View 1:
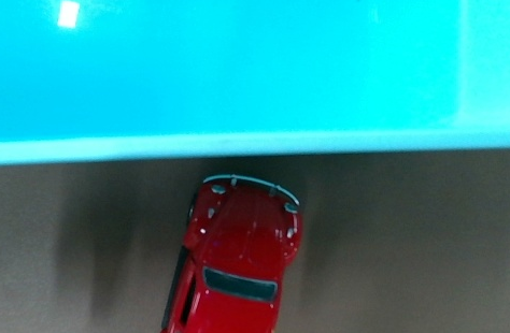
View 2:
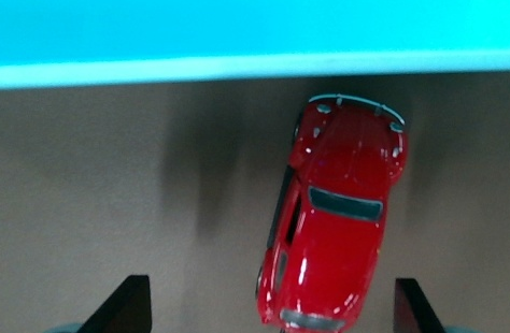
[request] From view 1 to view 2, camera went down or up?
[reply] down
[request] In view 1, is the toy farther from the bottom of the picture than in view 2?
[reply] no
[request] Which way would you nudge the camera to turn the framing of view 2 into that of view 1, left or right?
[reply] right
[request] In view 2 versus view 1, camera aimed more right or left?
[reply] left
